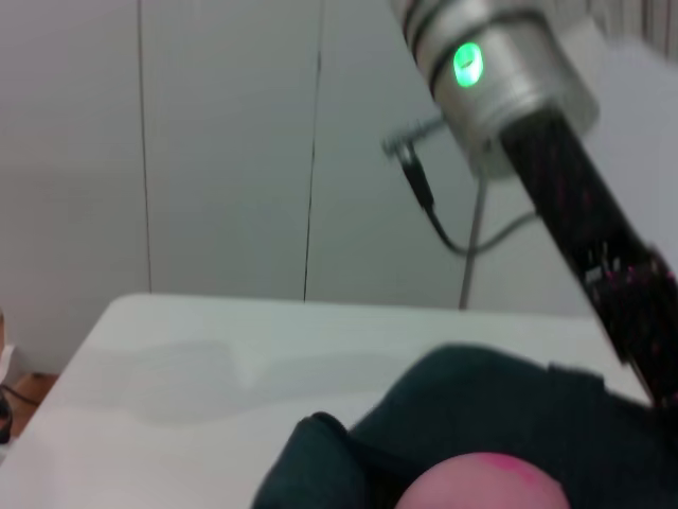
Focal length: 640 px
what is distance of point column 22, row 199 to the camera
Answer in centimetres.
140
what is distance of point column 76, row 318 to the camera
Answer in centimetres.
149
what is distance of point column 77, row 310 to the camera
Answer in centimetres.
149
